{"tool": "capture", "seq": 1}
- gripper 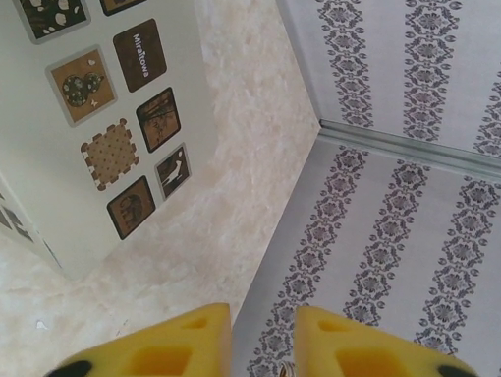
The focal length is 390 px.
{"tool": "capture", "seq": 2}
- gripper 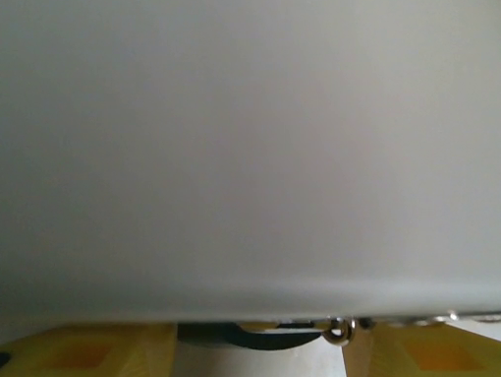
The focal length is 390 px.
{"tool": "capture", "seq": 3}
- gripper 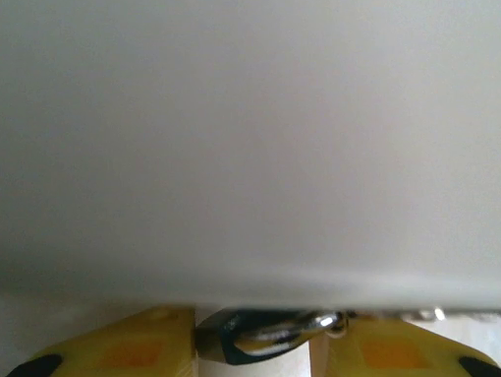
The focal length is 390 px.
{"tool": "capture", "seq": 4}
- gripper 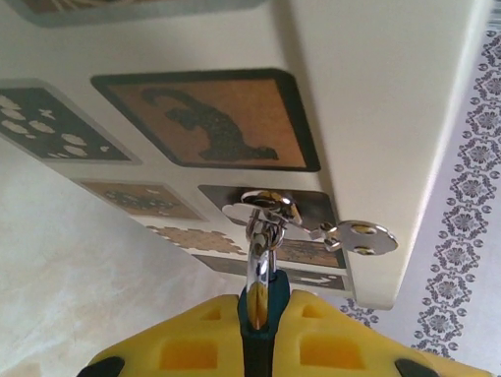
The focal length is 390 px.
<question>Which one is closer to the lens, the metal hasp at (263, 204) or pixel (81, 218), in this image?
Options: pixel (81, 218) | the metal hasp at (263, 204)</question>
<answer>the metal hasp at (263, 204)</answer>
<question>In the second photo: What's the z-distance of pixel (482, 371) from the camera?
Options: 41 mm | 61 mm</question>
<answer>61 mm</answer>
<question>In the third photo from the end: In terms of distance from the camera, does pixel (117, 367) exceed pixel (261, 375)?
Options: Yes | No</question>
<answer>No</answer>
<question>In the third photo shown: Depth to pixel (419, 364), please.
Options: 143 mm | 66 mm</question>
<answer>66 mm</answer>
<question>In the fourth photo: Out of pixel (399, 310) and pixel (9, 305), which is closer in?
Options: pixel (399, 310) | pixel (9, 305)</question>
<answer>pixel (9, 305)</answer>
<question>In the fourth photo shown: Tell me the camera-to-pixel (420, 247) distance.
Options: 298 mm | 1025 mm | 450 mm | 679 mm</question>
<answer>679 mm</answer>
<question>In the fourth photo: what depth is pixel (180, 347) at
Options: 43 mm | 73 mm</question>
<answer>73 mm</answer>
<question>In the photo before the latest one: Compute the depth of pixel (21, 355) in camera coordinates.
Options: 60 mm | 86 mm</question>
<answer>86 mm</answer>
